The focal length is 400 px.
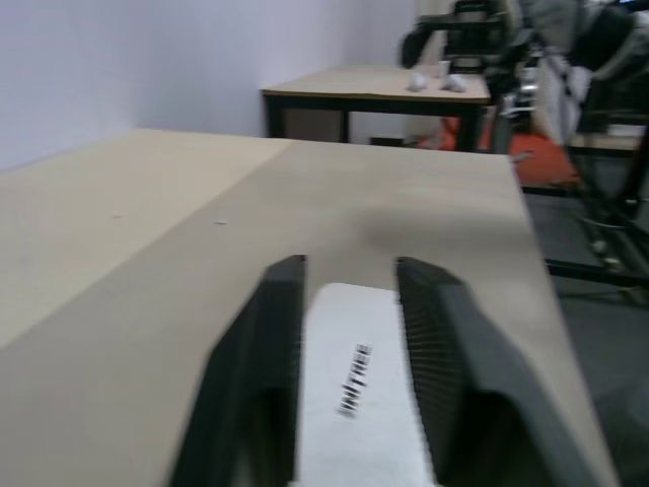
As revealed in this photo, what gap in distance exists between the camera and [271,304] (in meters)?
0.071

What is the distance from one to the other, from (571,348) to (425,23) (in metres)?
0.278

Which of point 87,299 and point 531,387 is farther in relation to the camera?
point 87,299

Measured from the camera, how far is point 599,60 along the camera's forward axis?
387mm

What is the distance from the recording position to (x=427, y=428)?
0.075 meters

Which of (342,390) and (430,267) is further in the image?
(342,390)

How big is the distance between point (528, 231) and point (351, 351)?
0.882 feet

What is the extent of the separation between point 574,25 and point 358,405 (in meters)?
0.394

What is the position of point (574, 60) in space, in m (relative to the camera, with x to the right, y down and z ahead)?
(0.251, -0.185, 0.396)

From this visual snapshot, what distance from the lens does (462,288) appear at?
77mm

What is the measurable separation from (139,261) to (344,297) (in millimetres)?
194

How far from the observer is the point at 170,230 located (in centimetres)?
41.7

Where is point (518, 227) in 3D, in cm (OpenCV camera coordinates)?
(20.5, -1.8, 41.9)

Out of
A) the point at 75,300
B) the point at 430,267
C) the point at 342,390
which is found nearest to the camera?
the point at 430,267

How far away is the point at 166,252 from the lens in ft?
1.233

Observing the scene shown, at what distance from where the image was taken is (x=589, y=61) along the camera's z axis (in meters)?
0.391

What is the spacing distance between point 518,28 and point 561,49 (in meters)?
0.074

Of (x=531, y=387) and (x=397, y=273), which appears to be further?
(x=397, y=273)

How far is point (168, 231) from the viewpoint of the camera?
0.417 metres

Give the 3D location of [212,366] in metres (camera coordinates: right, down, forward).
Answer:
(-0.017, 0.019, 0.063)

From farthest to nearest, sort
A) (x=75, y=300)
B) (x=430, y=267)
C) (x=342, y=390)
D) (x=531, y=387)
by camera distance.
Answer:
(x=75, y=300)
(x=342, y=390)
(x=430, y=267)
(x=531, y=387)

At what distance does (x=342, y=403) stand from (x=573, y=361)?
5.93 inches

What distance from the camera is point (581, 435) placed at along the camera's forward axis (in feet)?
0.651
